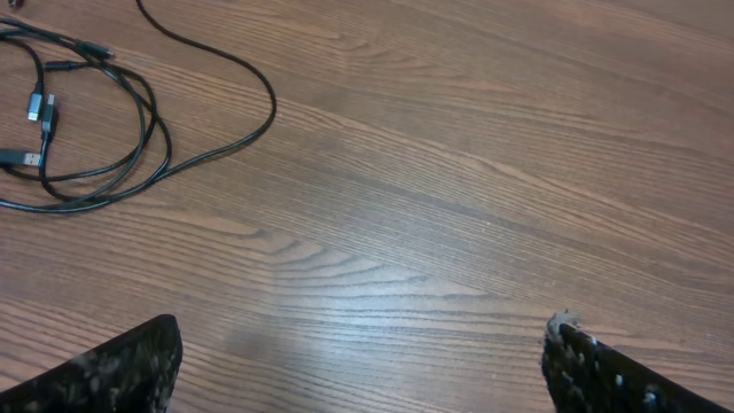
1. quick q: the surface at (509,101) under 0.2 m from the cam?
no
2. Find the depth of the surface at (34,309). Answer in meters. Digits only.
0.327
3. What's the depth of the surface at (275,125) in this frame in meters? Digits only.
0.430
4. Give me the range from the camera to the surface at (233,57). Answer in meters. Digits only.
0.450
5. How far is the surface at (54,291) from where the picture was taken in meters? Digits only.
0.334
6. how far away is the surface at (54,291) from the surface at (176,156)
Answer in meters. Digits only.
0.165
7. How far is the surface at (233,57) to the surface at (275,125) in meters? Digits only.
0.106
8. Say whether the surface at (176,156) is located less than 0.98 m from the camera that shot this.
yes
